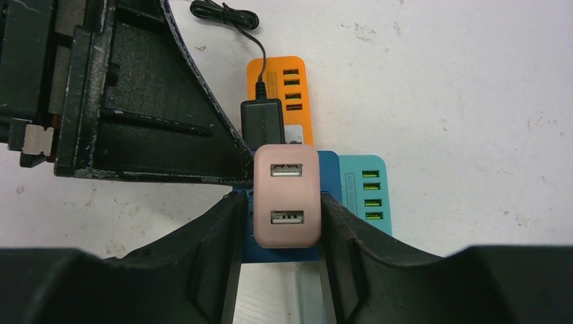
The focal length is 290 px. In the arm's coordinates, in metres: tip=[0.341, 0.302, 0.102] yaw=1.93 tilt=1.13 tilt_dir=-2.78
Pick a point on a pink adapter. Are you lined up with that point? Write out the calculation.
Pink adapter: pixel (285, 195)
Where the gripper would land if lowered straight down: (278, 197)
Error right in the image ~ 0.003 m
Error up in the image ~ -0.002 m
Image right, in the arm's axes = (cos(yaw), sin(yaw)) = (cos(1.93), sin(1.93)) = (-0.352, 0.936)
Image up, in the arm's axes = (-sin(yaw), cos(yaw)) = (-0.936, -0.352)
Move = error right * image right + error up * image up = 0.003 * (-0.352, 0.936) + (-0.002) * (-0.936, -0.352) = (0.001, 0.004) m
Target = tip + move = (0.341, 0.302) + (0.001, 0.004) = (0.342, 0.306) m
Distance to move = sqrt(0.001**2 + 0.004**2) = 0.004 m
Lined up (within 0.02 m)? 0.004 < 0.02, so yes
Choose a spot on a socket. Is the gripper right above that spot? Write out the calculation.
Socket: pixel (280, 88)
Where the gripper would land if lowered straight down: (278, 197)
Error right in the image ~ 0.000 m
Error up in the image ~ 0.103 m
Image right, in the arm's axes = (cos(yaw), sin(yaw)) = (cos(1.93), sin(1.93)) = (-0.352, 0.936)
Image up, in the arm's axes = (-sin(yaw), cos(yaw)) = (-0.936, -0.352)
Move = error right * image right + error up * image up = 0.000 * (-0.352, 0.936) + 0.103 * (-0.936, -0.352) = (-0.096, -0.036) m
Target = tip + move = (0.341, 0.302) + (-0.096, -0.036) = (0.245, 0.266) m
Distance to move = sqrt((-0.096)**2 + (-0.036)**2) = 0.103 m
Lined up (within 0.02 m)? 0.103 >= 0.02, so no
